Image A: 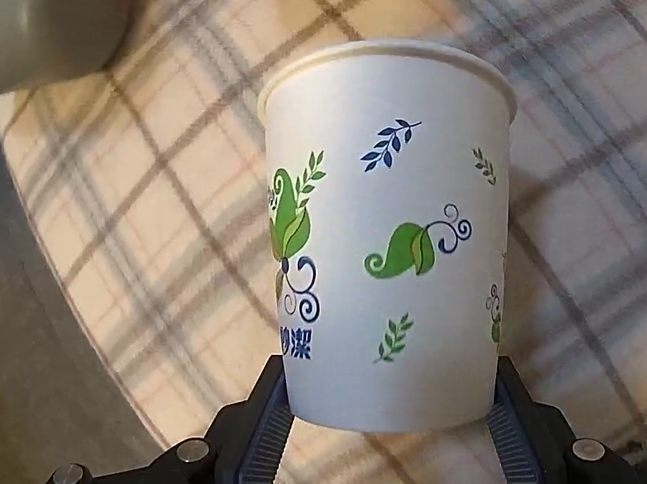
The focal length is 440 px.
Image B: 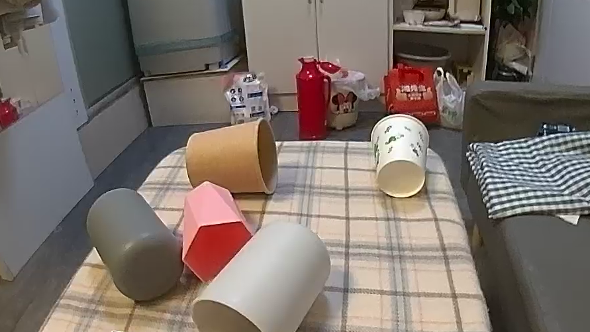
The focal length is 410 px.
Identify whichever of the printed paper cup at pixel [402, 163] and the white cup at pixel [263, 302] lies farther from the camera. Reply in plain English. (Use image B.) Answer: The printed paper cup is further away.
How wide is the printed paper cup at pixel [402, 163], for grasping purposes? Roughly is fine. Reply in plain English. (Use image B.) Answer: It measures about 61 mm.
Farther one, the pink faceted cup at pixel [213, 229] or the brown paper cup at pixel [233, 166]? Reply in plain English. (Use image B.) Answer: The brown paper cup is further.
